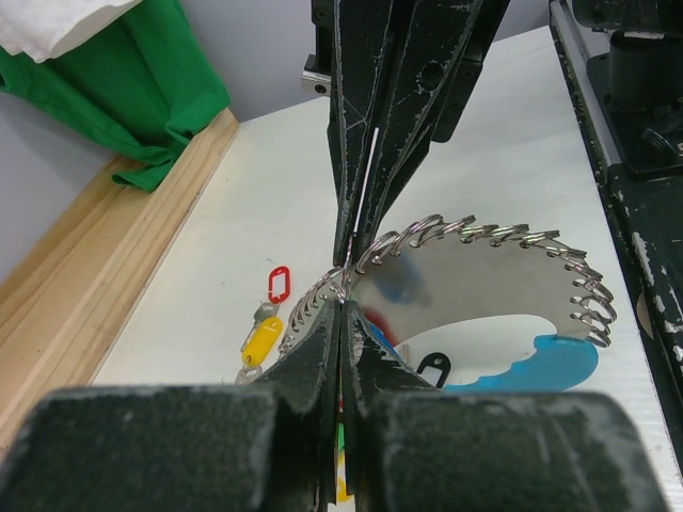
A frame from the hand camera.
Q1. Which one is closer to the lens, pixel <378, 161> or pixel <502, 142>, in this image?
A1. pixel <378, 161>

Q2. What's the distance from my viewpoint to pixel <662, 162>?
A2. 31.1 cm

Q3. Pixel <247, 458> — depth?
A3. 3.5 cm

Q4. If you measured from the camera, would pixel <155, 131> or pixel <587, 168> be closer?
A4. pixel <587, 168>

Q5. From where this photo was taken, how far away is pixel <64, 21>?
A5. 50.5 cm

